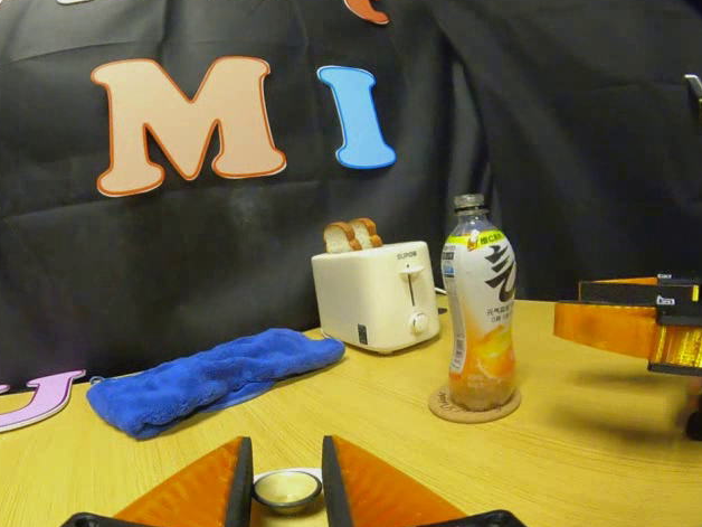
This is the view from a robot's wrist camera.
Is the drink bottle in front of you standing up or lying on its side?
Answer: The drink bottle is standing upright.
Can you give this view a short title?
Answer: Toaster, bottle and cloth on table
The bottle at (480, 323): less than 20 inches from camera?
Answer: Yes
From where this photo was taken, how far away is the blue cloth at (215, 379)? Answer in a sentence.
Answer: The camera's distance to the blue cloth at (215, 379) comes out to 16.2 inches.
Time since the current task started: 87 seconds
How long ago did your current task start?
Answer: My current task started 87 seconds ago.
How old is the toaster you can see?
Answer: Can't tell from the photo
